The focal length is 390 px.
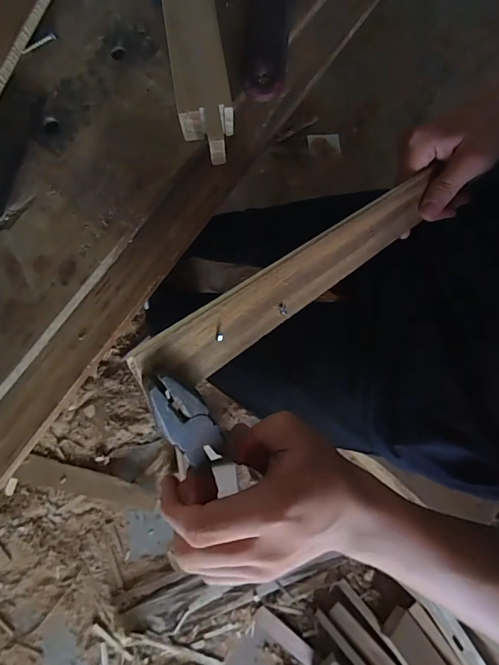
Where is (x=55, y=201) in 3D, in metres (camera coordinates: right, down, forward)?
(-0.131, -0.093, 0.249)

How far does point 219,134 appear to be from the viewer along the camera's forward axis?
0.706ft

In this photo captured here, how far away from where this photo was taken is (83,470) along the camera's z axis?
1.109 m

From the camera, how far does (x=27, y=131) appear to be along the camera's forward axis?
0.246 meters

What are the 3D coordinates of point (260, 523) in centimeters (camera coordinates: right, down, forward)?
(0.6, 9.6, 23.7)

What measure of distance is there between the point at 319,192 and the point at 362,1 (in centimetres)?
87.2

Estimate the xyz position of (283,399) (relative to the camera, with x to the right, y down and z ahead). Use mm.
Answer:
(37, 61, 455)

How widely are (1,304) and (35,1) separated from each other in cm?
21.5

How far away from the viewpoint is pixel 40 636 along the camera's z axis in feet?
3.708

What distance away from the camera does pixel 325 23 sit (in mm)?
264

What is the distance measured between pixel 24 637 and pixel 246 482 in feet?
2.095

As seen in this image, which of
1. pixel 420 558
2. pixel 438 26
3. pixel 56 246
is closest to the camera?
pixel 56 246

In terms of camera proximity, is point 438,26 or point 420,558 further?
point 438,26

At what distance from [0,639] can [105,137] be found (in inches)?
51.76

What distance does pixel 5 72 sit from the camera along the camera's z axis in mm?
238

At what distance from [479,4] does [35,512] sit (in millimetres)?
1959

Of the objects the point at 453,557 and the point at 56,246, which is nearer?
the point at 56,246

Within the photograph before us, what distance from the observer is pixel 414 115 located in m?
1.060

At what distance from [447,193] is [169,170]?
0.748ft

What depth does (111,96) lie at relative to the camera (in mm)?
247

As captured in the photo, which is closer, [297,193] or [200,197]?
[200,197]

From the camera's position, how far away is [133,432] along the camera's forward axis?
1.104 meters

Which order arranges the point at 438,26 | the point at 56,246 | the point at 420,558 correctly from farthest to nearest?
1. the point at 438,26
2. the point at 420,558
3. the point at 56,246
